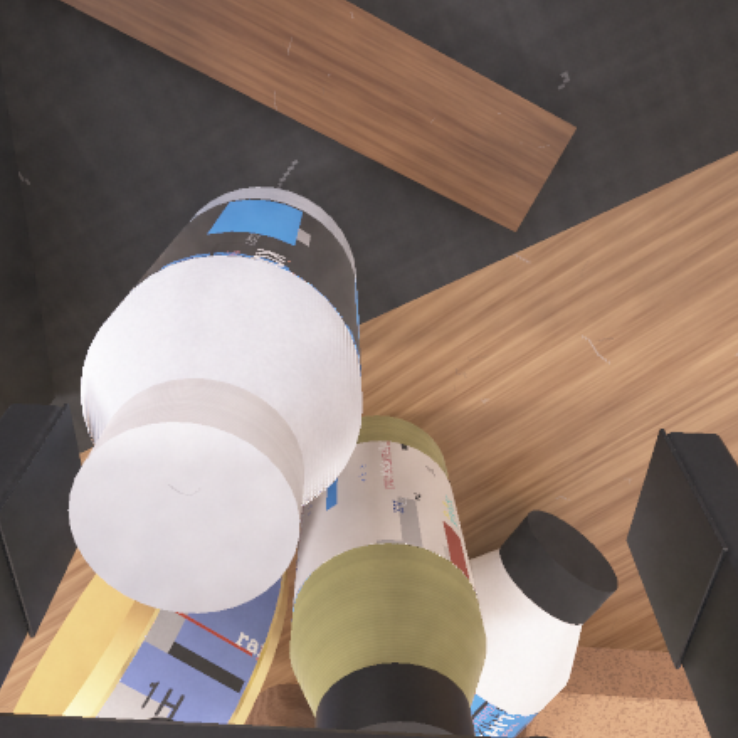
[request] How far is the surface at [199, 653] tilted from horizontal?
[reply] About 51 deg.
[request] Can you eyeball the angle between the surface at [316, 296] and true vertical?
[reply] About 0 deg.
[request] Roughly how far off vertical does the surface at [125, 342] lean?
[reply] About 27 deg.
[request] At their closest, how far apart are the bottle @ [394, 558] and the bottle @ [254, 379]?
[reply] About 2.3 centimeters.
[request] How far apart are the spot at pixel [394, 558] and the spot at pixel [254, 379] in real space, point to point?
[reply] About 6.5 centimeters.
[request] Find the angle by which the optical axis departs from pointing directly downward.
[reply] About 24 deg.
